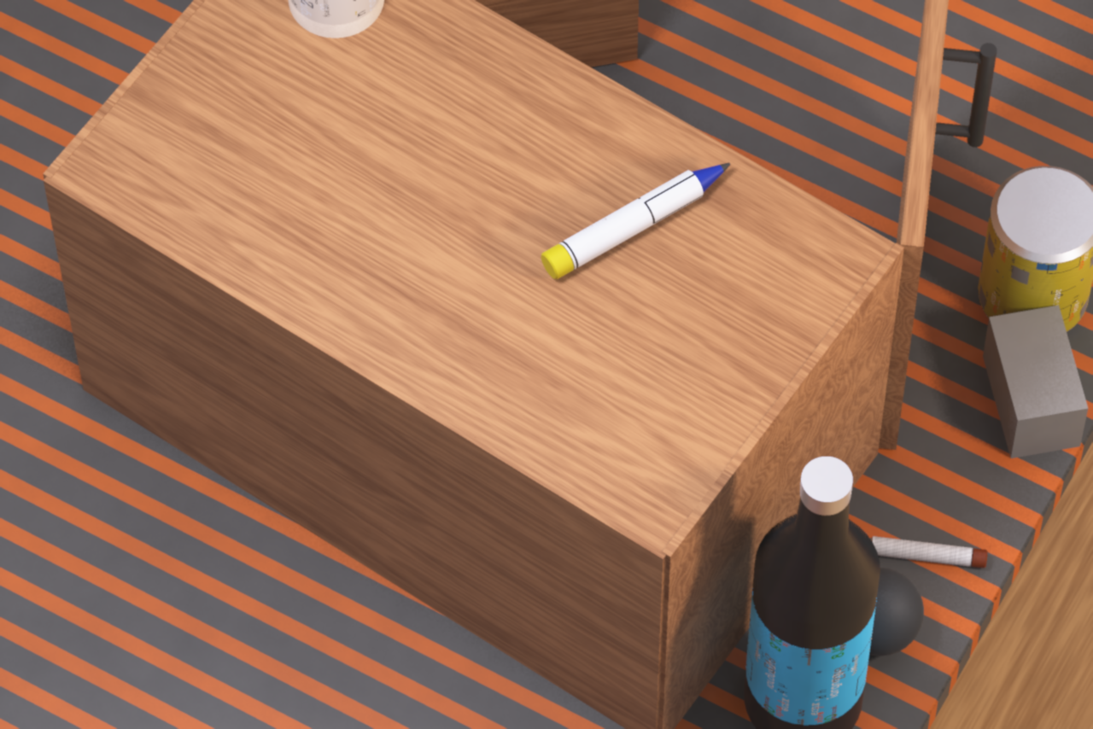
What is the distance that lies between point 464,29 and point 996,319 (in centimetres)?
41.6

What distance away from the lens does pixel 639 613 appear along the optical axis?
2760 millimetres

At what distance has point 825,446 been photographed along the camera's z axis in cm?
287.1

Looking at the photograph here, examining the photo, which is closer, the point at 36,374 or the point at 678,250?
the point at 678,250

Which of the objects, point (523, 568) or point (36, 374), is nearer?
point (523, 568)

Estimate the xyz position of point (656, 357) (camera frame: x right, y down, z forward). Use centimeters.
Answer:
(6.6, -0.4, 274.2)

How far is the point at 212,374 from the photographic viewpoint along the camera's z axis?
287.9 centimetres

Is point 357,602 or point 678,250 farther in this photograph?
point 357,602

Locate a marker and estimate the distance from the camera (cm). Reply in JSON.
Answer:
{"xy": [930, 552], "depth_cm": 296.4}

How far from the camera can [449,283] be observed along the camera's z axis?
276.7cm

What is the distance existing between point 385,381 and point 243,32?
0.265m

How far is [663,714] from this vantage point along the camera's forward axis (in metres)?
2.871

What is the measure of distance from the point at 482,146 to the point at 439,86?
5.1 centimetres

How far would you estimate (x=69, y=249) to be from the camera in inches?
112.74

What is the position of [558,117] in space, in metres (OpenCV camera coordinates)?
(0.008, -0.153, 2.824)

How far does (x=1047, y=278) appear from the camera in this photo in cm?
297.7

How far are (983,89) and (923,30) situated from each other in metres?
0.130

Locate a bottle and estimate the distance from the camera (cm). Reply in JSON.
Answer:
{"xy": [812, 610], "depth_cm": 274.0}

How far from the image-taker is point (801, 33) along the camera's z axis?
10.407 feet
